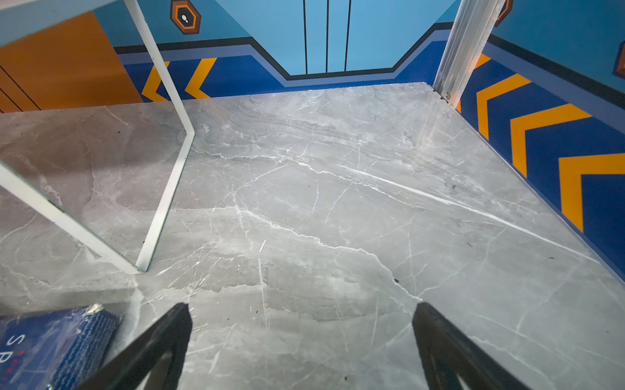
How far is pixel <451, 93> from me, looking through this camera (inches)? about 16.3 in
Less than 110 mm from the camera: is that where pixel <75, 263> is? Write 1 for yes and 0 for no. 0
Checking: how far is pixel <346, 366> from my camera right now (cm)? about 14.2 cm
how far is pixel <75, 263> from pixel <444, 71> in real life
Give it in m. about 0.578 m
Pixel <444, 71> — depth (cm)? about 40.8 cm
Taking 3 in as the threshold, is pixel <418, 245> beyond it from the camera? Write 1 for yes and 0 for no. 1
